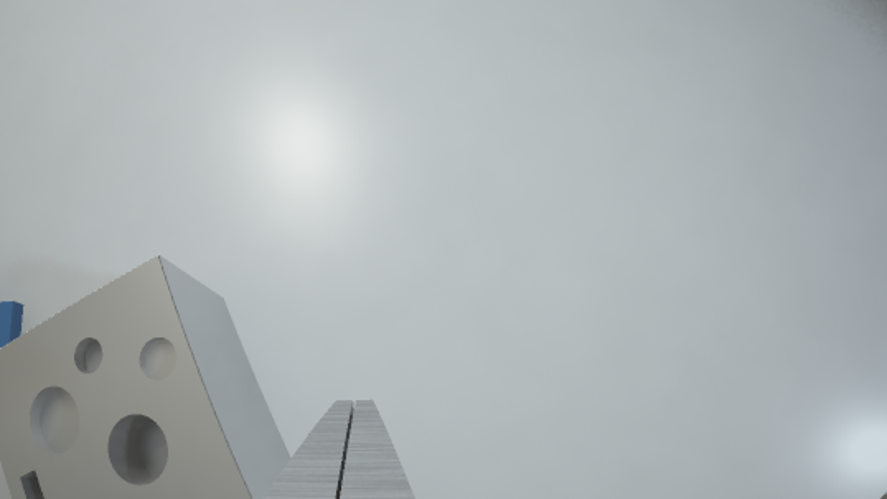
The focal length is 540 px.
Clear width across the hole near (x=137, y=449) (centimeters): 2.9 cm
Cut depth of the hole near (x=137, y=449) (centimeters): 2.3 cm
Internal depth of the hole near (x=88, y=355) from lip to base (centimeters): 0.8 cm
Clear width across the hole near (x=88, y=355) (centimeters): 1.5 cm
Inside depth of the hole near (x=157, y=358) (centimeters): 0.4 cm
